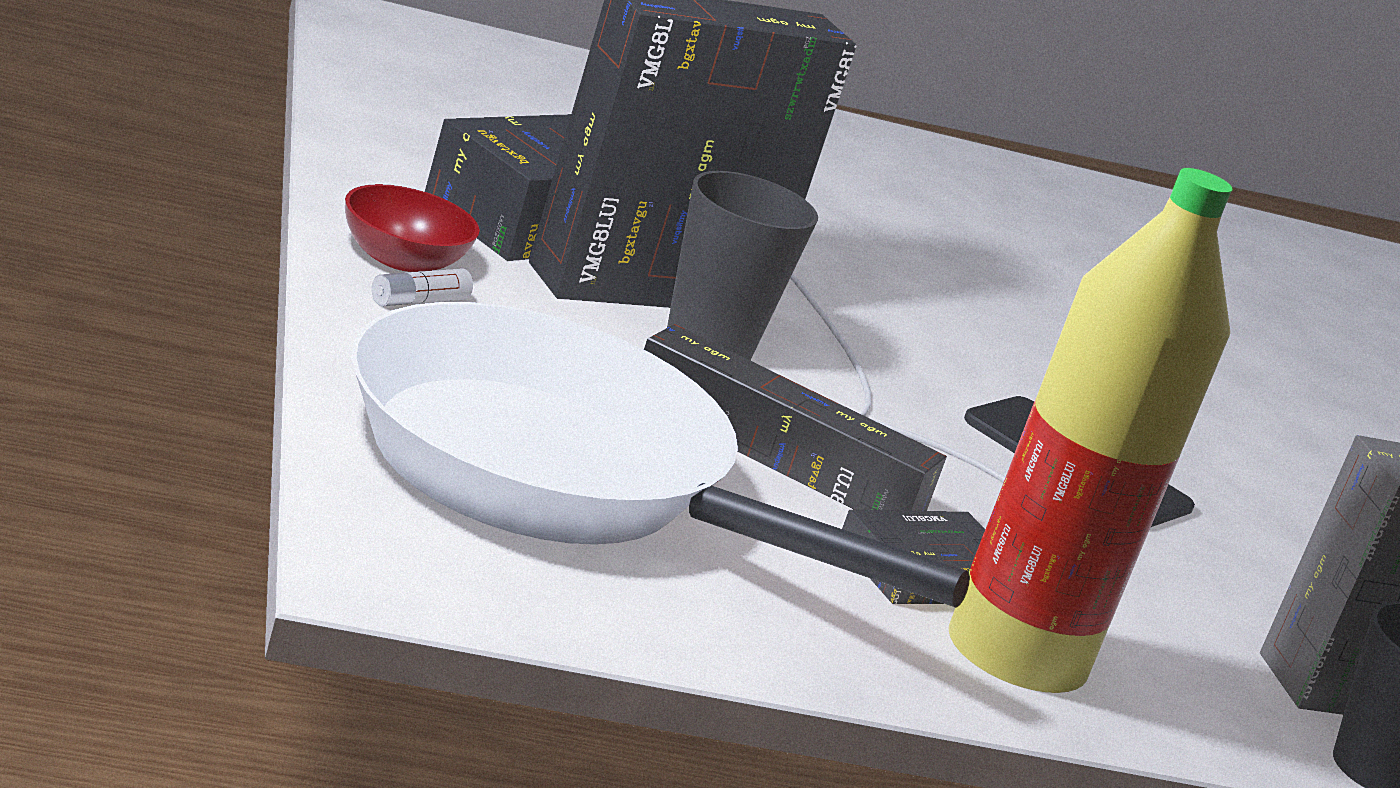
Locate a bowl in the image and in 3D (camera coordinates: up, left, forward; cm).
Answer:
[408,227], at (11.6, 20.4, 187.6)

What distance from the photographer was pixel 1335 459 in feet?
6.633

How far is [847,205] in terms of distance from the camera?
2.210 metres

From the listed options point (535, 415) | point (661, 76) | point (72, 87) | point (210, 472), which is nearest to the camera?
point (535, 415)

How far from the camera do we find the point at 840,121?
2402mm

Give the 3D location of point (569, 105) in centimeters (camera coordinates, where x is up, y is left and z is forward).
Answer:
(24.0, 10.8, 223.0)

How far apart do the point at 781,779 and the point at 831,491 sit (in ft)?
3.031

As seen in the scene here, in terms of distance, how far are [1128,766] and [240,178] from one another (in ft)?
7.249

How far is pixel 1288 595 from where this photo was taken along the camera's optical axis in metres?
1.668

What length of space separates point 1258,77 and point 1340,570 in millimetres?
3164

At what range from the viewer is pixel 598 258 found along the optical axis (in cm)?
186.3

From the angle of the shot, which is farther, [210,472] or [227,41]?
[227,41]

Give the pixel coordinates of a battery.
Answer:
(422,287)

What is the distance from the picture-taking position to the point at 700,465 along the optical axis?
164.6cm

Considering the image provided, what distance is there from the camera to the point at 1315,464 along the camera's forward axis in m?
2.001

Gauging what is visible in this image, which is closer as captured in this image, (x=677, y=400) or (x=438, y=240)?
(x=677, y=400)

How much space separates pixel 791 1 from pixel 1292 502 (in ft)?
8.534

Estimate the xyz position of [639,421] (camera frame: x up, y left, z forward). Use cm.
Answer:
(-1.7, 3.8, 170.3)

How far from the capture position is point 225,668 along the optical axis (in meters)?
2.472
